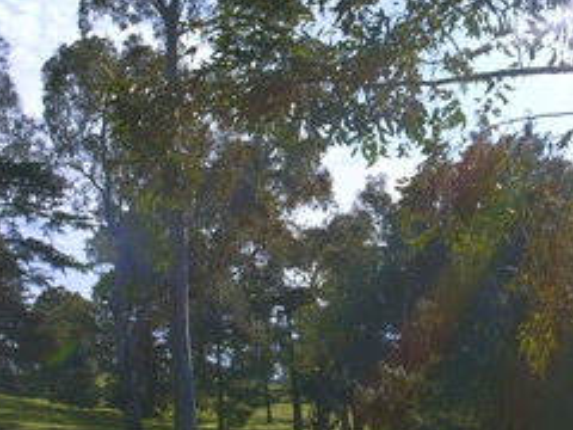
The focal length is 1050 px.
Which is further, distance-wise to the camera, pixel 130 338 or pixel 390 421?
pixel 130 338

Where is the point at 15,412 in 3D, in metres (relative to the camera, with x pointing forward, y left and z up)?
(53.73, 13.46, -9.75)

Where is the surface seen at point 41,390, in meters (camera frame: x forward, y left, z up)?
(66.59, 15.10, -10.78)

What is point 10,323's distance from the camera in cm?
4494

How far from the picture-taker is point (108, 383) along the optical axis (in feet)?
231

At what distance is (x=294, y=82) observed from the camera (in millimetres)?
7854

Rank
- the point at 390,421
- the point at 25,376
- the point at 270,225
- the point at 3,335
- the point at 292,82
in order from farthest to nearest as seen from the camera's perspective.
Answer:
the point at 25,376, the point at 3,335, the point at 270,225, the point at 390,421, the point at 292,82

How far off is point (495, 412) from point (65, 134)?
2906 cm

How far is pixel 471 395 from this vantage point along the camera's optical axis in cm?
2468

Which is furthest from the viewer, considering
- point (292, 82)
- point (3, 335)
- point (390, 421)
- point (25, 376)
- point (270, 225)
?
point (25, 376)

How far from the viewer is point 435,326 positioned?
101 feet

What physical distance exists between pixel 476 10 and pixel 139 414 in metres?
44.5

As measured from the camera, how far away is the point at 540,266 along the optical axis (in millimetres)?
8652

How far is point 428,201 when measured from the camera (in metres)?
8.98

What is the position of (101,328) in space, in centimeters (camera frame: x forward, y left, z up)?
(7228, 1247, -759)

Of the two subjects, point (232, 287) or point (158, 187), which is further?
point (232, 287)

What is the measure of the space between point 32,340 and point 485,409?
88.2 feet

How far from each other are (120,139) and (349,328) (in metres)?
40.3

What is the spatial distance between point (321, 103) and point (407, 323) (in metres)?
31.2

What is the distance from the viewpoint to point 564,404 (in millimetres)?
21508

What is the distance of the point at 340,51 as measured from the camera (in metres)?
8.14

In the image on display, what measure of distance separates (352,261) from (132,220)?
999 cm

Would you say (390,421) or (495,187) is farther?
(390,421)
